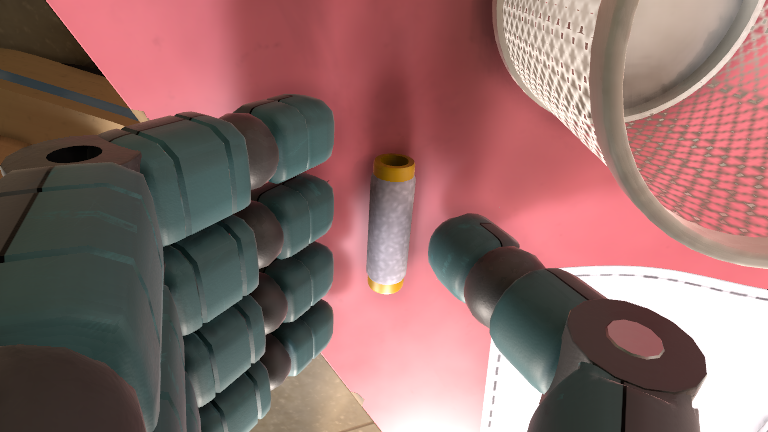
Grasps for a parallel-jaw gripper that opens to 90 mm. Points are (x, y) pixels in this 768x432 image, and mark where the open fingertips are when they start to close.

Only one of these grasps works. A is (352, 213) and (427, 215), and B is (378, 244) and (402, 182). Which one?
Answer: A

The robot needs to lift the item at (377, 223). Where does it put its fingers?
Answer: [[342, 218], [437, 223]]

